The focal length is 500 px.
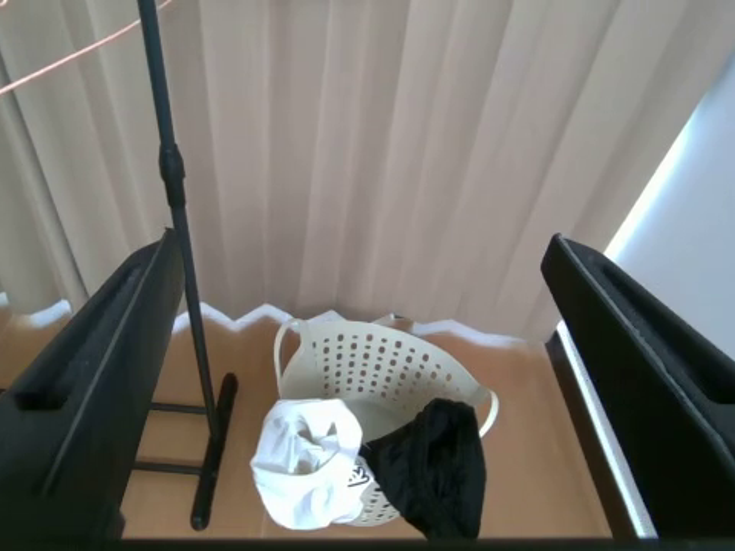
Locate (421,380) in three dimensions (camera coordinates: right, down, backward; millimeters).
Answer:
(131, 255, -1225)

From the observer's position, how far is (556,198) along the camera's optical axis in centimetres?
124.3

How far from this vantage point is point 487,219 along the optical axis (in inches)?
50.95

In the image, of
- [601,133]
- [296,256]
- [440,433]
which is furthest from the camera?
[296,256]

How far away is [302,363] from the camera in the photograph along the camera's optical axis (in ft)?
3.755

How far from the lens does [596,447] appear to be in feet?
4.378

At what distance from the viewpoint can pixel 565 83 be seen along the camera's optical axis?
1040 millimetres

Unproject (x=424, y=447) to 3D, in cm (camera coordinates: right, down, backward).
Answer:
(10.2, 30.9, -90.0)

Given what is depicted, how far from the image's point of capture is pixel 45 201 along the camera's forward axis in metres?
1.134

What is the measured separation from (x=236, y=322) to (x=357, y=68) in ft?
2.835

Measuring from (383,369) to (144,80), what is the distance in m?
0.861

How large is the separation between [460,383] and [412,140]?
1.812 ft

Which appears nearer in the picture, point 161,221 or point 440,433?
point 440,433

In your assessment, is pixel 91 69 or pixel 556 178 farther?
pixel 556 178

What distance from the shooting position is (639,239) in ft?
4.057

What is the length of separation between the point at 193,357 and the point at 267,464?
0.593 meters

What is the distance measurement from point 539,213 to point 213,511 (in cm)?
106.5

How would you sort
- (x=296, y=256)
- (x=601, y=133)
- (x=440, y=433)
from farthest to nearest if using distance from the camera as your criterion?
(x=296, y=256) > (x=601, y=133) > (x=440, y=433)

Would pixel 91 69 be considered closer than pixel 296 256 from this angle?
Yes

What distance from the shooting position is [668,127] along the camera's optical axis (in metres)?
1.093

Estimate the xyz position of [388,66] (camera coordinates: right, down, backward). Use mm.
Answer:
(41, -418, -999)

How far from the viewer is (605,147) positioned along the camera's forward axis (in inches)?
45.04

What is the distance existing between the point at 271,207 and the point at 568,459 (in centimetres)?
103.7
